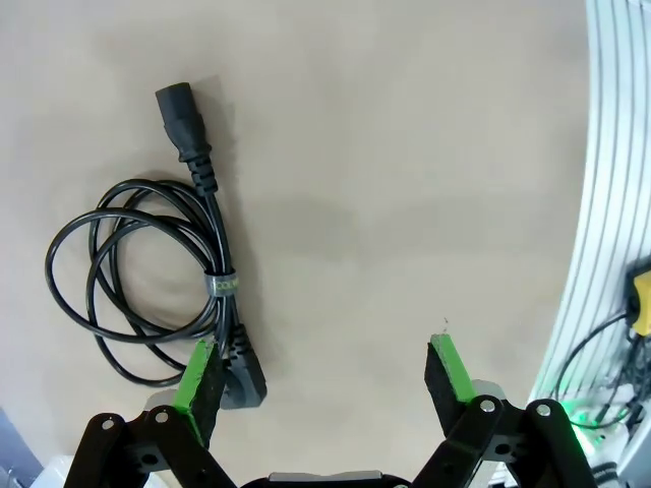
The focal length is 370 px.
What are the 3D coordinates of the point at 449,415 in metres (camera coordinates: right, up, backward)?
(0.039, -0.052, -0.104)

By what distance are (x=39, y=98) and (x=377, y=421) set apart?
35.7 cm

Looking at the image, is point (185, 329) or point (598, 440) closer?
point (185, 329)

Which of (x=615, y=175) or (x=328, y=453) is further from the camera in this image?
(x=615, y=175)

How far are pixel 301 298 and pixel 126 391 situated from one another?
0.19m

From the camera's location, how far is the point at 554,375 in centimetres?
45.9

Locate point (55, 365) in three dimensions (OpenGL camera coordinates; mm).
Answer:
(-254, -108, -270)

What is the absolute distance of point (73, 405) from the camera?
0.950 feet

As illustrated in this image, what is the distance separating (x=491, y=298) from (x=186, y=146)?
214 millimetres

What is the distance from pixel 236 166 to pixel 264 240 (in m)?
0.05

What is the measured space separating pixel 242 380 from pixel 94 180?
0.545 ft

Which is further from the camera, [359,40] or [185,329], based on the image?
[185,329]

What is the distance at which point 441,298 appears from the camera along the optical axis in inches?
9.27

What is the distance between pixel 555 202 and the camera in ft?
0.69

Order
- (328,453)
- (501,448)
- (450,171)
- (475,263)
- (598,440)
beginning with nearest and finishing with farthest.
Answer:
(501,448)
(450,171)
(475,263)
(328,453)
(598,440)

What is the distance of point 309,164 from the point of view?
0.669 ft

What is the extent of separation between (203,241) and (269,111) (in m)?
0.08

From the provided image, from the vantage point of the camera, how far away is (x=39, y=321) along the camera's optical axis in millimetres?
251

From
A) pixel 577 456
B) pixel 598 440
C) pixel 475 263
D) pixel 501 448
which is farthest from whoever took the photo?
pixel 598 440

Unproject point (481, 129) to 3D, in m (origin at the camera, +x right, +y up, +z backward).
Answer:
(0.091, 0.071, -0.194)

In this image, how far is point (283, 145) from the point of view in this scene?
0.20 meters

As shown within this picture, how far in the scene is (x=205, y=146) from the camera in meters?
0.19

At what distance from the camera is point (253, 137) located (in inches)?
7.80
